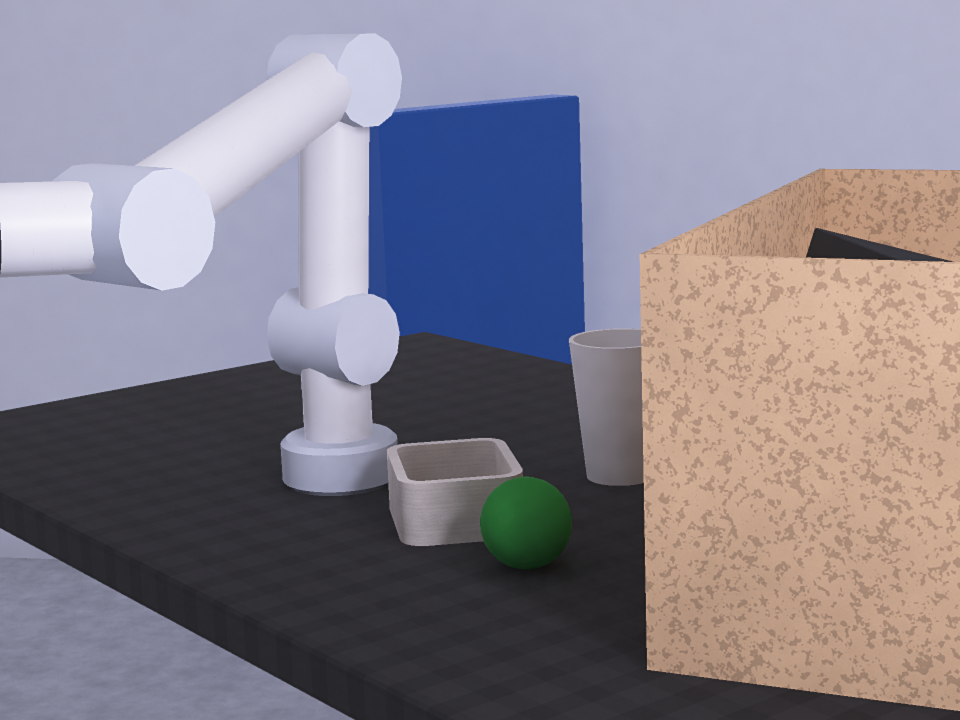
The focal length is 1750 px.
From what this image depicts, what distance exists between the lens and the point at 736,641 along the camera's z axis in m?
0.89

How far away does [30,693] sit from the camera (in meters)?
3.19

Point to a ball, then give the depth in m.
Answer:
[526, 523], 1.048 m

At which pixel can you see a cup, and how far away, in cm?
(610, 403), 122.9 cm

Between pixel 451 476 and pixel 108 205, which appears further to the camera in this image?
pixel 451 476

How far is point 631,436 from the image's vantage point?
123.6 centimetres

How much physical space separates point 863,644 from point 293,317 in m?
0.53

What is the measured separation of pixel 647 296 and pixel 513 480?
0.23 meters

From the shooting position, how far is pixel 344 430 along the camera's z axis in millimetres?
1253

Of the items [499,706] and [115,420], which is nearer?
[499,706]

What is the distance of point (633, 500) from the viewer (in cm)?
121.1

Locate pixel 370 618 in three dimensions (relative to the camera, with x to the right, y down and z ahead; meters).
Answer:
(-0.063, 0.149, 1.005)

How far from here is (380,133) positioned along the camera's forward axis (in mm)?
3027

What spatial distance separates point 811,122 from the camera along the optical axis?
3.39m

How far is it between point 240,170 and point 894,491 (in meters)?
0.43

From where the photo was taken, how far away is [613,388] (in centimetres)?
122.5

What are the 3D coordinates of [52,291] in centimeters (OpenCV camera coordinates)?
(-92.9, -14.9, 379.9)

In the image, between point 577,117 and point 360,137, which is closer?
point 360,137

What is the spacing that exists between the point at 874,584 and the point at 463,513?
34.2cm
